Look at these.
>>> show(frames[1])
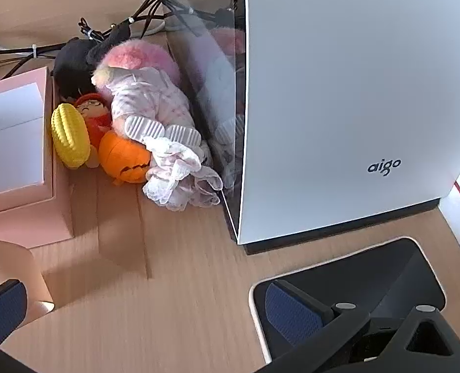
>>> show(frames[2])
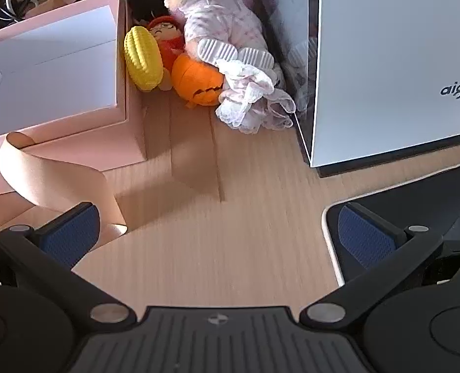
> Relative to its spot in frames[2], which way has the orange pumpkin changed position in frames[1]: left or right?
Left.
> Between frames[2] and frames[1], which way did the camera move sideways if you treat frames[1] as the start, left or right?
Left.
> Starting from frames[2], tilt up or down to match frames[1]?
Up.
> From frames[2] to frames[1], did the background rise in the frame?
No.
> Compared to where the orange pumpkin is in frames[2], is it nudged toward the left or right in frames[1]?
Left.
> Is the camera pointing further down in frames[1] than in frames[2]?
No.
